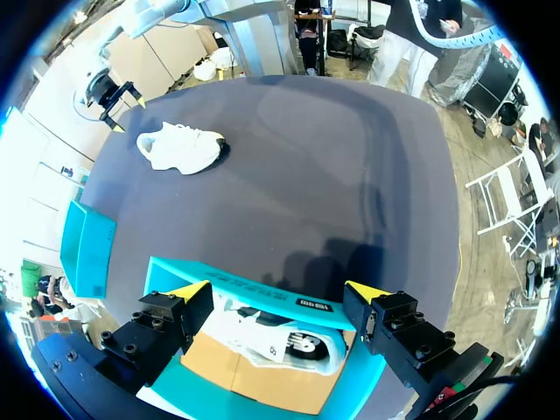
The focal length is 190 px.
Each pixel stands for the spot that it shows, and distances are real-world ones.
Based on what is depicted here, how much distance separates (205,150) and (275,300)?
35.7 cm

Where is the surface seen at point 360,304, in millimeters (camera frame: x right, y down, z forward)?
(45, 50, 86)

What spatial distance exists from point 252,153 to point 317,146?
156 millimetres

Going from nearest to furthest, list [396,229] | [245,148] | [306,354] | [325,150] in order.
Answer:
[306,354]
[396,229]
[325,150]
[245,148]

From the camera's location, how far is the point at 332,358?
0.596 feet

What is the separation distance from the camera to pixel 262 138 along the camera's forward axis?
43.9 cm

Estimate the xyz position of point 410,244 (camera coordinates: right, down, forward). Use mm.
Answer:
(272, 63, 307)

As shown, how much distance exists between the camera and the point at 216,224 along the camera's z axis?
0.393 meters

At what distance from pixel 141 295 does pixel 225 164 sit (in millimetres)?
439

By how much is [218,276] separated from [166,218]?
0.860 ft

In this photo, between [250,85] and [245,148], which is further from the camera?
[250,85]

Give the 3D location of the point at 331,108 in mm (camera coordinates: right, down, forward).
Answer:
(144, -288, 434)

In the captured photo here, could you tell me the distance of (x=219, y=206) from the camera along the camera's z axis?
1.326 ft

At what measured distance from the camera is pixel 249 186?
0.405m

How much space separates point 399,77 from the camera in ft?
4.109

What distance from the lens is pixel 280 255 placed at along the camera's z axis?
1.150ft

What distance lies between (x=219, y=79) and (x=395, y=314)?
2660 mm

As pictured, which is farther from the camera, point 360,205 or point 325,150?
point 325,150

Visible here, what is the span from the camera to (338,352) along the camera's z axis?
19.3 centimetres

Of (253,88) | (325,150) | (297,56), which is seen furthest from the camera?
(297,56)

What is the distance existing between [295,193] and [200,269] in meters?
0.236

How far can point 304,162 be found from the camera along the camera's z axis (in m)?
0.399

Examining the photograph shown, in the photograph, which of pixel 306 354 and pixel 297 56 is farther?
pixel 297 56
